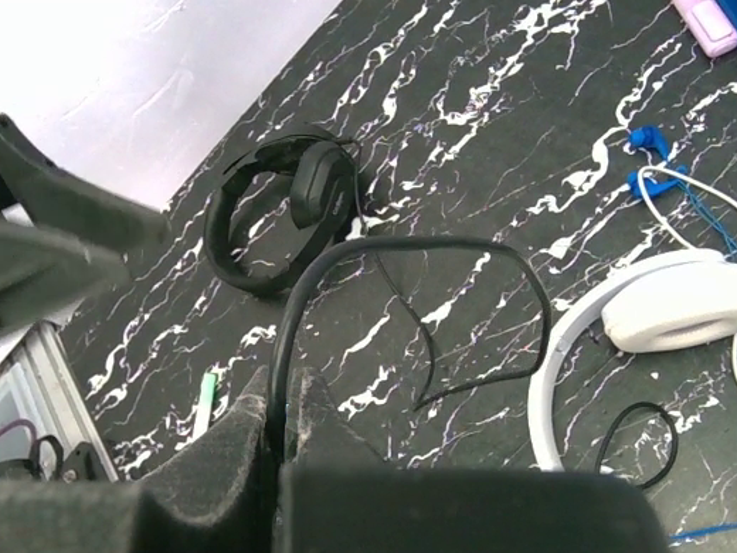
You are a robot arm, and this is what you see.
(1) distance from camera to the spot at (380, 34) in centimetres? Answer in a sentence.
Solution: It's about 69.4 centimeters away.
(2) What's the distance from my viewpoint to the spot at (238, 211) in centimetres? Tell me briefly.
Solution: 68.6 centimeters from the camera.
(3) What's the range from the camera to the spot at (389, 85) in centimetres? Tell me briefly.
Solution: Somewhere near 65.7 centimeters.
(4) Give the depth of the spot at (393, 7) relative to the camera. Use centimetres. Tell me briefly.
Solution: Estimated at 70.2 centimeters.
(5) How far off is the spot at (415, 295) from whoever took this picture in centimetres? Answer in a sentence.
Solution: That's 54.3 centimeters.
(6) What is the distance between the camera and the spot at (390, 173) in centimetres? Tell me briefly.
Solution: About 61.0 centimeters.
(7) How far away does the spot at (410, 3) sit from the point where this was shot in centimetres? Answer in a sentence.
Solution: Its depth is about 69.2 centimeters.
